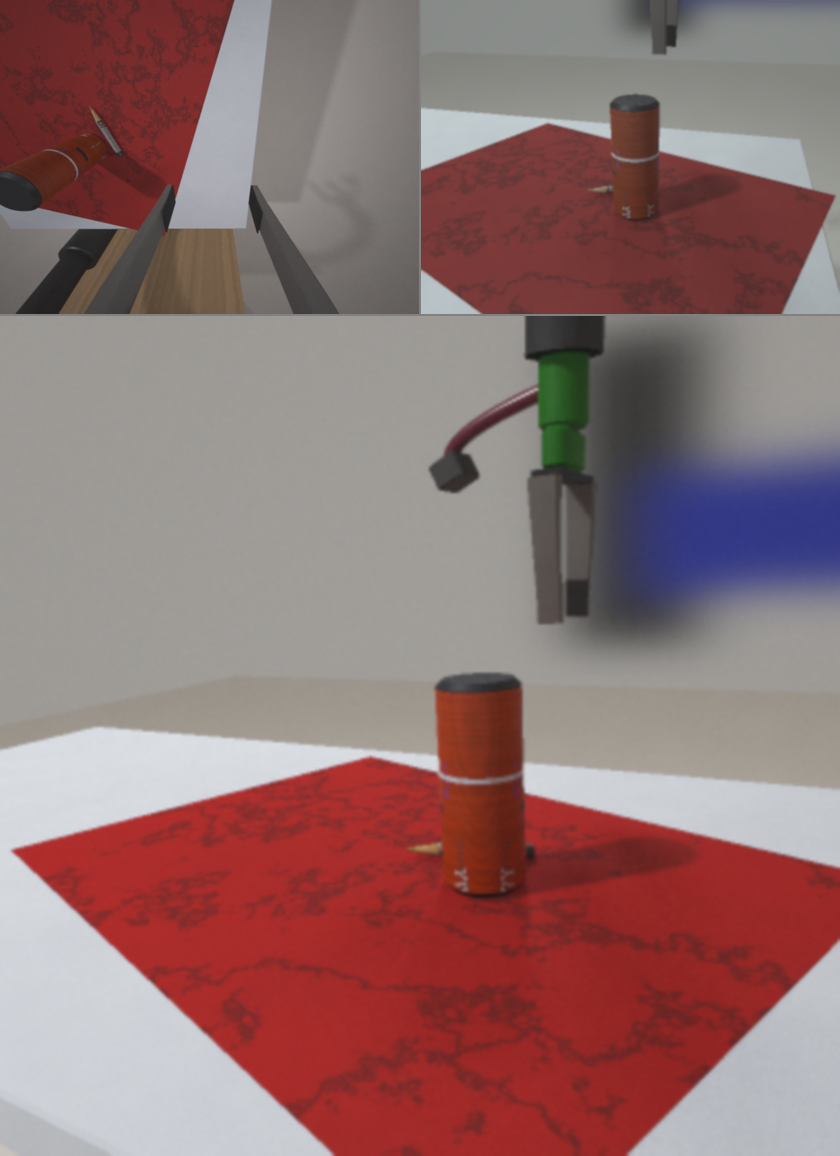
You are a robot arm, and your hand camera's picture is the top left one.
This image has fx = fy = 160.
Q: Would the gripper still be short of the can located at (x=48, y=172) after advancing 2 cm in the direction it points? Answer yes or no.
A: Yes
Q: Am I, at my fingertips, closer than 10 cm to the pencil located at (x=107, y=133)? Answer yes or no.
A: No
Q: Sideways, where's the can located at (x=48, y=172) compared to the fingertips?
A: Left by 18.8 cm
